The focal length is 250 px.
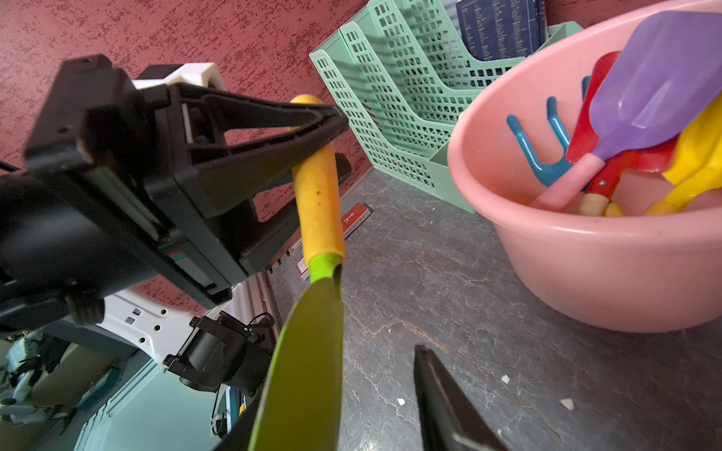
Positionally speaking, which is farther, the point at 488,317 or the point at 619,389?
the point at 488,317

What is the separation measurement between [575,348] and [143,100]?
36.2cm

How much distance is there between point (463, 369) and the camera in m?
0.286

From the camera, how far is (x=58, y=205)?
0.082 meters

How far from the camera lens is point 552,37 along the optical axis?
16.61 inches

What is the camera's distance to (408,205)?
19.62 inches

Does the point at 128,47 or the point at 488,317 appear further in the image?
the point at 128,47

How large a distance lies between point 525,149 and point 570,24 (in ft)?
1.079

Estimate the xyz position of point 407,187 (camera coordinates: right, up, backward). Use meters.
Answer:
(0.096, 0.074, -0.533)

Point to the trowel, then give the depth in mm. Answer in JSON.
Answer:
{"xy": [317, 203], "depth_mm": 115}

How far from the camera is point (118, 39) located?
16.78 inches

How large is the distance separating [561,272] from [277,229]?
199 mm

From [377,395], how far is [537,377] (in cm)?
17.3

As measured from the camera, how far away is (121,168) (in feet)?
0.258

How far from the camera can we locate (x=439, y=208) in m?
0.449

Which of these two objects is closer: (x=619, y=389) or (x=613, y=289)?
(x=613, y=289)

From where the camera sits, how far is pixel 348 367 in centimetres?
35.9

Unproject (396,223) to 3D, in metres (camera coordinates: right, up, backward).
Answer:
(0.066, 0.004, -0.485)
